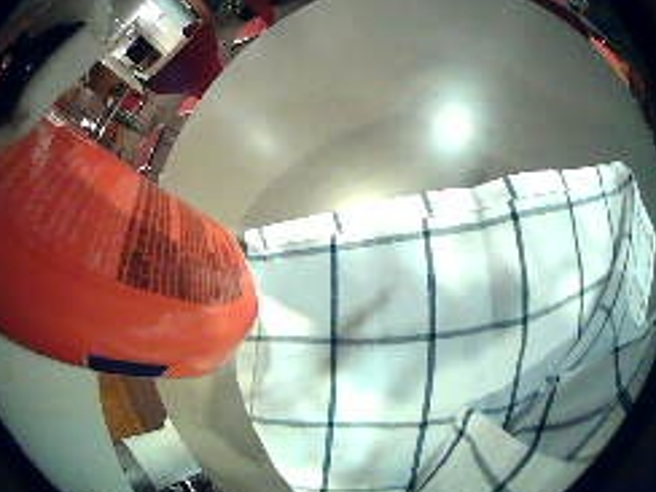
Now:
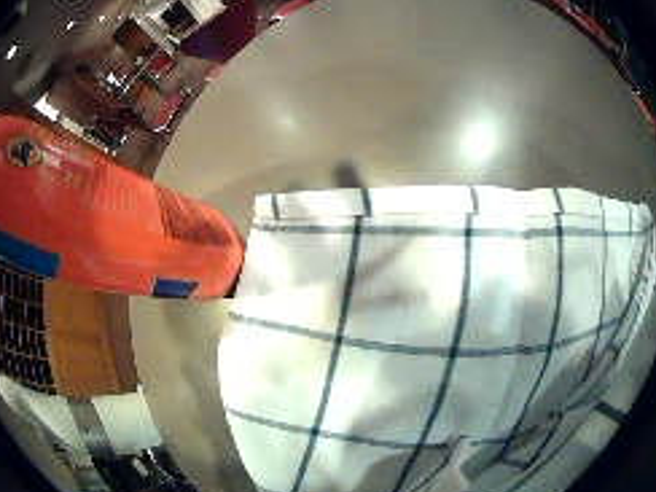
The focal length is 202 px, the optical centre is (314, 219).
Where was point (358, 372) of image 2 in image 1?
[357, 366]
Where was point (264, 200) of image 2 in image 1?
[252, 234]
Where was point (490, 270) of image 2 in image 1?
[452, 262]
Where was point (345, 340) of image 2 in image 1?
[339, 340]
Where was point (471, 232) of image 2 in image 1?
[429, 233]
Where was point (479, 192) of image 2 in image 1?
[431, 197]
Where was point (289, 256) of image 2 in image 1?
[280, 279]
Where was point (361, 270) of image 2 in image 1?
[342, 280]
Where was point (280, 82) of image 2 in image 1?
[250, 118]
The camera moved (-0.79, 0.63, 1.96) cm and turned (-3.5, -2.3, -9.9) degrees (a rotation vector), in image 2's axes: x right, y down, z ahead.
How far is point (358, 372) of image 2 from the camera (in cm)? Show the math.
Match in image 1: (357, 366)
Lens distortion: too large to triangulate
Estimated depth ~ 8.2 cm
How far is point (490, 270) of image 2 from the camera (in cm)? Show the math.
Match in image 1: (452, 262)
Lens distortion: too large to triangulate
Estimated depth ~ 7.3 cm
